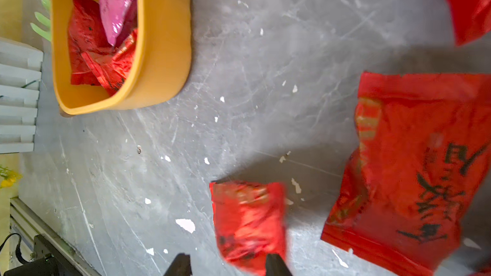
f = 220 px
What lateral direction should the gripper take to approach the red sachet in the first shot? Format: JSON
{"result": "right"}
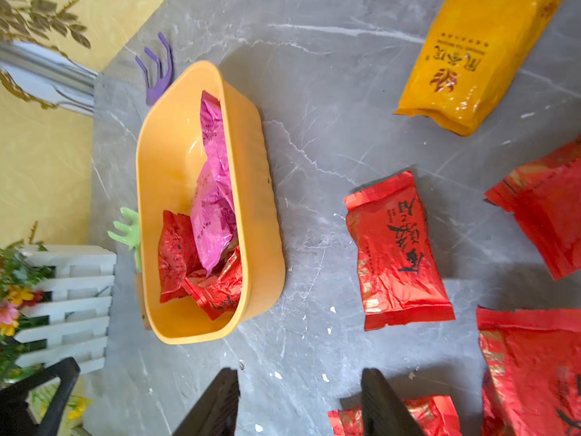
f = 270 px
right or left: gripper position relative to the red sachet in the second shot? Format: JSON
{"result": "left"}
